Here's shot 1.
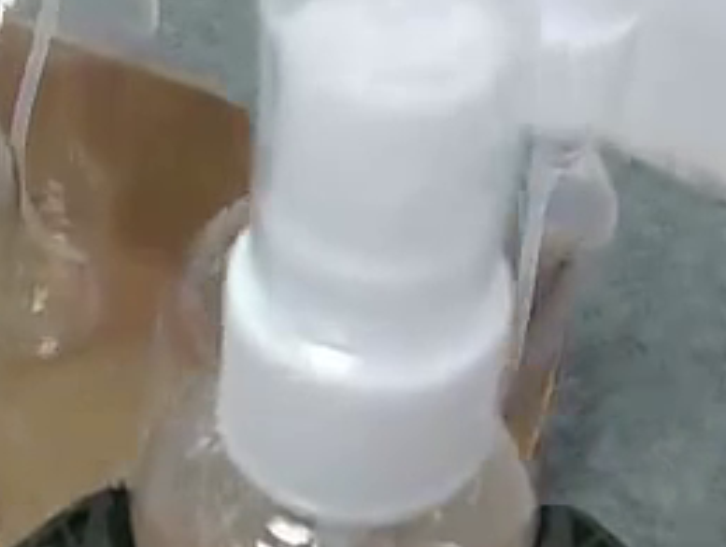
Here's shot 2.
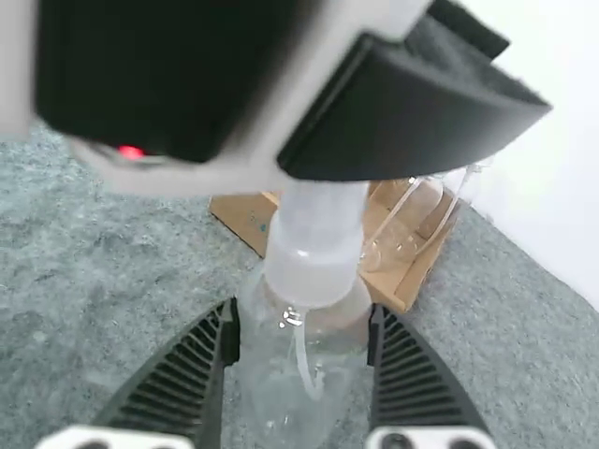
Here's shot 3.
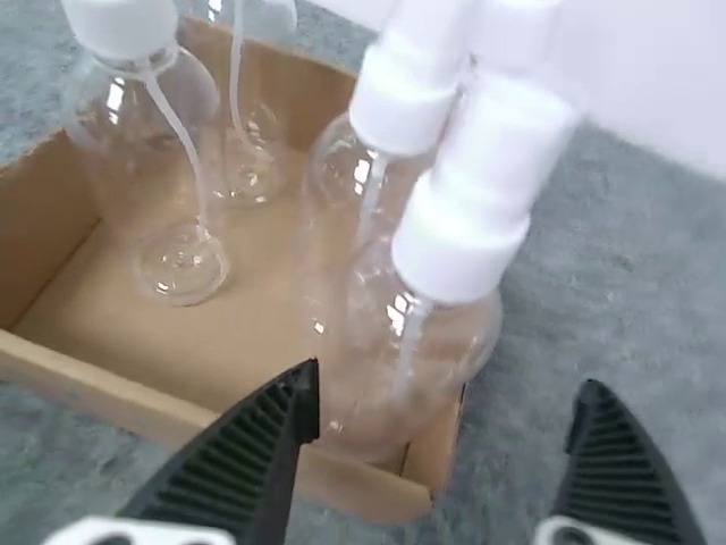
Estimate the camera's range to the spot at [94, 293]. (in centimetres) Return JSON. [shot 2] {"estimate_cm": 25.0}
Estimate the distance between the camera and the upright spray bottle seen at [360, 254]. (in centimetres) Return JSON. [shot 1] {"estimate_cm": 8.8}
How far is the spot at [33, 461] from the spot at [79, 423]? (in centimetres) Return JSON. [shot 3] {"estimate_cm": 1.7}
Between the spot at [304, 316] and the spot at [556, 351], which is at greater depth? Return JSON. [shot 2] {"estimate": "spot at [556, 351]"}
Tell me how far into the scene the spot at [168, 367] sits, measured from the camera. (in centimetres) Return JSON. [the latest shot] {"estimate_cm": 19.2}
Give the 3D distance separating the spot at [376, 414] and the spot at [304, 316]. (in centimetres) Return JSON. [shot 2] {"estimate_cm": 3.5}
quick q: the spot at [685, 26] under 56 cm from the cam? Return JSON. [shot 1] {"estimate": true}
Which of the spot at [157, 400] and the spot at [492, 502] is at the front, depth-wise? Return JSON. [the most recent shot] {"estimate": "spot at [157, 400]"}
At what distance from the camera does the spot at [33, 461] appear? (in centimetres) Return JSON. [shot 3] {"estimate_cm": 16.9}
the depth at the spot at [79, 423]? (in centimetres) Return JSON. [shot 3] {"estimate_cm": 17.7}
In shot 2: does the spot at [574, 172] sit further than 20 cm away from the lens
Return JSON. {"estimate": true}
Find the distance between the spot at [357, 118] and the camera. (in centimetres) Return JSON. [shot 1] {"estimate_cm": 8.1}
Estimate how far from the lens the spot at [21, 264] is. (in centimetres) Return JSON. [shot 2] {"estimate_cm": 24.3}
